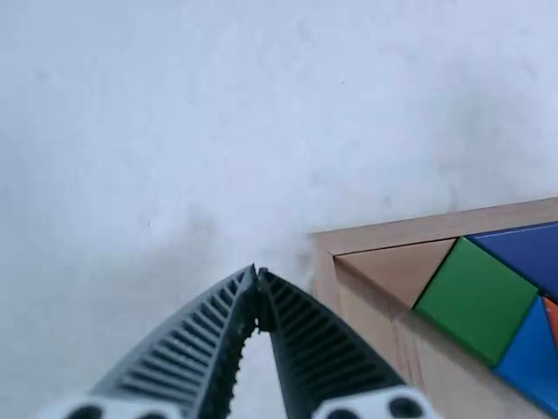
Question: will need to grip the green square, how wide is it
A rough figure will do.
Answer: Approx. 3 centimeters.

